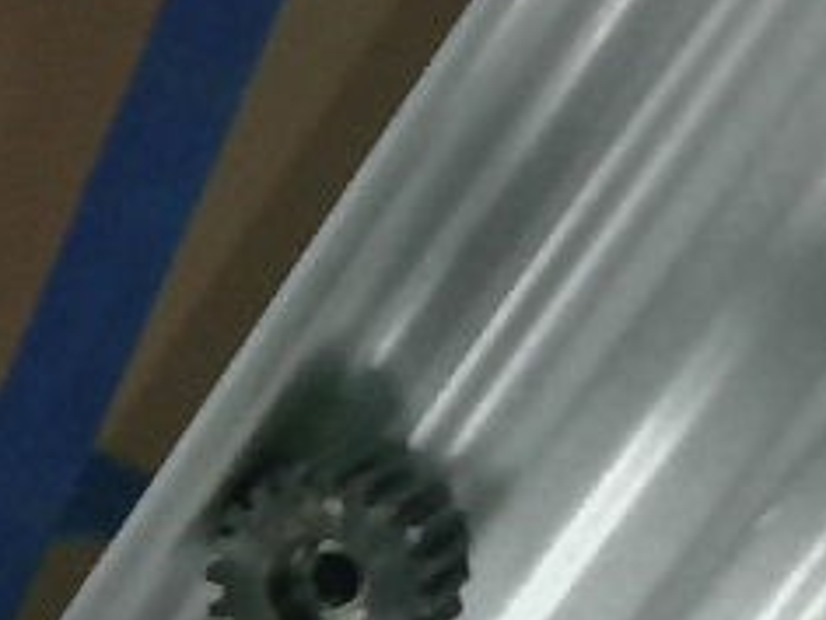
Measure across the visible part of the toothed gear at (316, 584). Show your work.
True size ≈ 2.2 cm
Edges: (214, 604), (462, 556)
Size in pixels = √((462 − 214)² + (604 − 556)²) = 253 px
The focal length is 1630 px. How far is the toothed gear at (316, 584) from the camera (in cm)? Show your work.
Depth = focal length × true size ÷ size in pixels = 1630 × 2.2 ÷ 253 = 14.2 cm
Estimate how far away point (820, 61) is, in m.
0.142
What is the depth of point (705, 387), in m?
0.148
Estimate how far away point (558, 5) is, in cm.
13.7
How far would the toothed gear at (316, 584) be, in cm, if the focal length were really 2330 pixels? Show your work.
Depth = focal length × true size ÷ size in pixels = 2330 × 2.2 ÷ 253 = 20.3 cm
